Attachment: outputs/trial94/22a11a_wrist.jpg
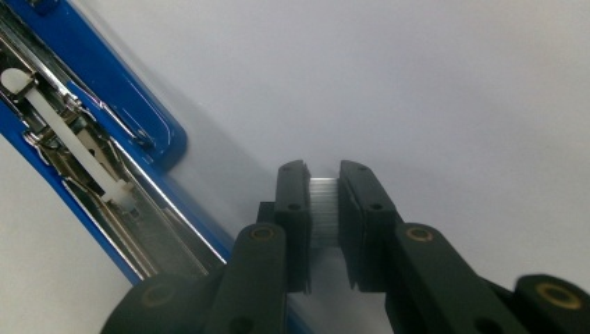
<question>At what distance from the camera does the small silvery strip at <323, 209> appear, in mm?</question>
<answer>90</answer>
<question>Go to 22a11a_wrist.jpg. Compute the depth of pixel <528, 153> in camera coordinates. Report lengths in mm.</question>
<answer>116</answer>
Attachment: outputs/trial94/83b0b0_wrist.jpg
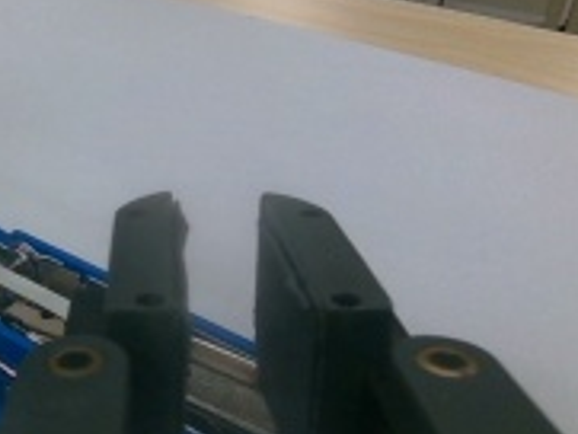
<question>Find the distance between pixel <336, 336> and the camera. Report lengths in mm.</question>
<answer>74</answer>
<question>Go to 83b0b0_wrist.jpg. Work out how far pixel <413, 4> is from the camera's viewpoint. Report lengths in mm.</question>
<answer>386</answer>
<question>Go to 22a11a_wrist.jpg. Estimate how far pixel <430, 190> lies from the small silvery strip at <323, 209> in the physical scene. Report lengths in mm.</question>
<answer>51</answer>
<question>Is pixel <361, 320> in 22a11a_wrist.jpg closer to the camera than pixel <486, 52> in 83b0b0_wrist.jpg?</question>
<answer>yes</answer>
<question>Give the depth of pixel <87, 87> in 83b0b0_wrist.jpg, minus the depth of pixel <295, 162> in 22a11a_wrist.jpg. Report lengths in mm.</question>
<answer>167</answer>
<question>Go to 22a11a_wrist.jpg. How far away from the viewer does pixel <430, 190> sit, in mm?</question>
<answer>116</answer>
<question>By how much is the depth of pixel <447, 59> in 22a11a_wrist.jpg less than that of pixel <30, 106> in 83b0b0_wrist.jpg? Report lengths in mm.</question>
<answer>127</answer>
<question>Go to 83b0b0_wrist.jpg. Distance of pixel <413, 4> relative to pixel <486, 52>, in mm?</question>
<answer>60</answer>
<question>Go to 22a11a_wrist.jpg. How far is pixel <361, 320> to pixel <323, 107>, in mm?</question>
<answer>83</answer>
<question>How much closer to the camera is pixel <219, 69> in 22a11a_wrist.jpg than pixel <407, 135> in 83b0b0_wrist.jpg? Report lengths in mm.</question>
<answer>120</answer>
